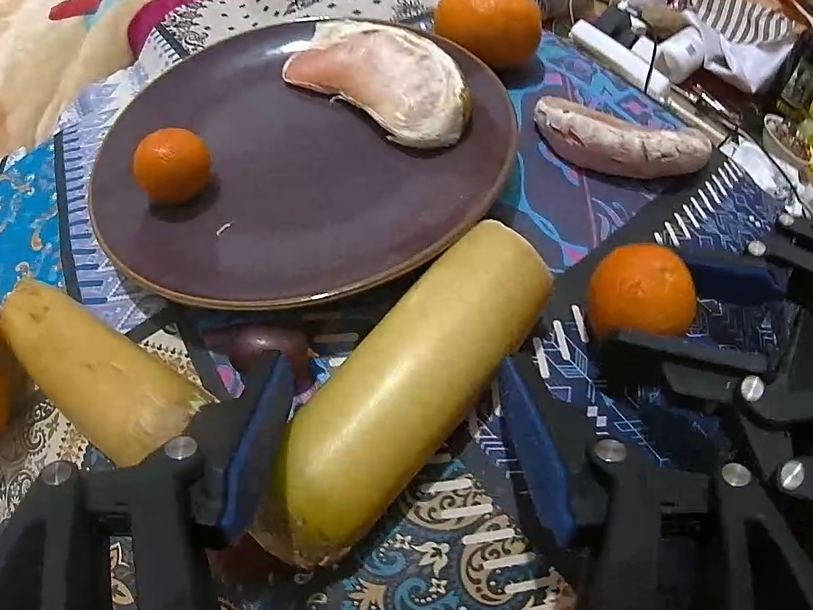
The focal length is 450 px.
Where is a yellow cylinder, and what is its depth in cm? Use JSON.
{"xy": [370, 428], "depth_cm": 10.0}
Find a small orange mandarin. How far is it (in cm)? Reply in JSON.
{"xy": [171, 161], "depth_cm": 16.0}
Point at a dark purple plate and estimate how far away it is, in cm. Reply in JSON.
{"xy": [314, 207], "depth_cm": 17.6}
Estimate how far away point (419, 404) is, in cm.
10.7
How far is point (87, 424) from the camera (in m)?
0.099
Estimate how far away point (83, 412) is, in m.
0.099
